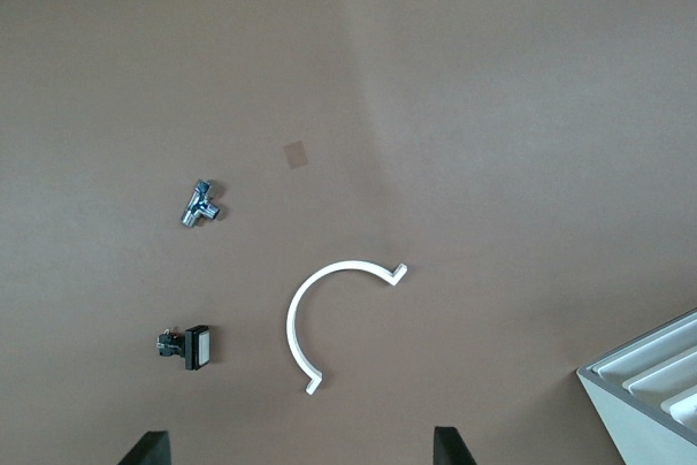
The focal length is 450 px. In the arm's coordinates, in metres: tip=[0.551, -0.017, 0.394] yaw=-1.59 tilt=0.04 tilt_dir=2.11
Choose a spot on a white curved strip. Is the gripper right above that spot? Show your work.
White curved strip: pixel (345, 265)
Going straight down, the gripper lands at: (334, 285)
Gap right in the image ~ 0.013 m
Gap up in the image ~ 0.026 m
Image right, in the arm's axes = (cos(yaw), sin(yaw)) = (cos(-1.59), sin(-1.59)) = (-0.019, -1.000)
Image up, in the arm's axes = (-sin(yaw), cos(yaw)) = (1.000, -0.019)
Move = gap right * image right + gap up * image up = 0.013 * (-0.019, -1.000) + 0.026 * (1.000, -0.019) = (0.026, -0.013) m
Goal = tip + move = (0.551, -0.017) + (0.026, -0.013) = (0.577, -0.030) m
Distance to move = sqrt(0.026**2 + (-0.013)**2) = 0.029 m
Lined up (within 0.02 m)? 0.029 >= 0.02, so no
